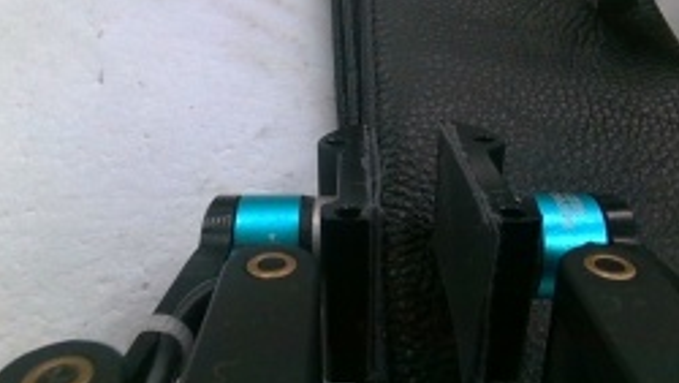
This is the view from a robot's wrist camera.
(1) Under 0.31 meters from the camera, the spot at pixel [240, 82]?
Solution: yep
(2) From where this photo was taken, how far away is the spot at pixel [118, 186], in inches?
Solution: It's 4.6 inches away.
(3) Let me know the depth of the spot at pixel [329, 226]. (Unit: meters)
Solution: I'd say 0.074 meters.
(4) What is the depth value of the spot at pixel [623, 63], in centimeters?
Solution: 15.1 centimeters or so.
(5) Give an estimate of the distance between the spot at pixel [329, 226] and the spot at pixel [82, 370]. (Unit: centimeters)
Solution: Just about 3.2 centimeters.
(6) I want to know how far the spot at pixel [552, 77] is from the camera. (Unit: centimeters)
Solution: Maybe 13.8 centimeters.
